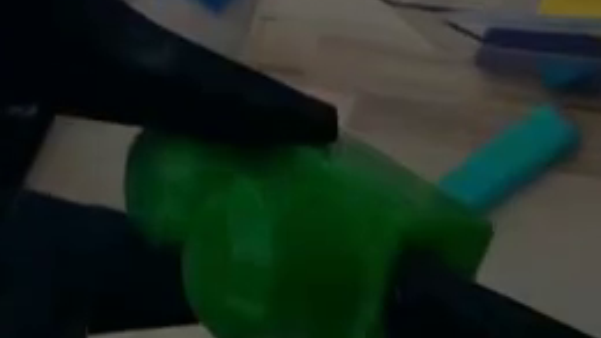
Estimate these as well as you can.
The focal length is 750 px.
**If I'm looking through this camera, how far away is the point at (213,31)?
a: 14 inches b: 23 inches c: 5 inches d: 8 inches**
b

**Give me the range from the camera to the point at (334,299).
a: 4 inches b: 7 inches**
a

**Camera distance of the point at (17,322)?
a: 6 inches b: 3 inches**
b

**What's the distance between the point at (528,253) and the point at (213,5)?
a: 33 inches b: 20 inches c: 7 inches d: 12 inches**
d

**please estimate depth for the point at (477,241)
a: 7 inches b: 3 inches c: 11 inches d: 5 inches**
d

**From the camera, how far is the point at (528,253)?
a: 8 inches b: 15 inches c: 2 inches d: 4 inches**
b

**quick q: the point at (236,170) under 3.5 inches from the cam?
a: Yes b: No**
b

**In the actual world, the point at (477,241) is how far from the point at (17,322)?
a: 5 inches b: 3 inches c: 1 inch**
b

